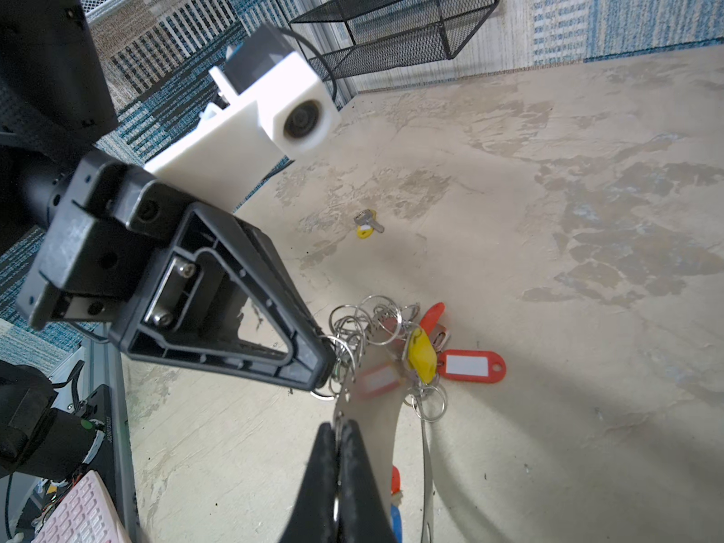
Input: whether the spot at pixel (672, 22) is farther from the viewer than the spot at pixel (469, 68)
Yes or no?
Output: no
Input: Camera-to-spot at pixel (245, 269) range (mm)?
Output: 122 millimeters
Input: Camera distance of the spot at pixel (19, 269) (mm)?
Output: 485 millimeters
Input: What distance is the spot at pixel (464, 381) from the camera at (mm)?
Output: 238 millimeters
Input: What's the distance from my viewpoint to the spot at pixel (516, 167) (mm)?
Output: 354 millimeters
Input: Estimate the distance between the camera and the spot at pixel (193, 271). Give it in mm.
Output: 121 millimeters
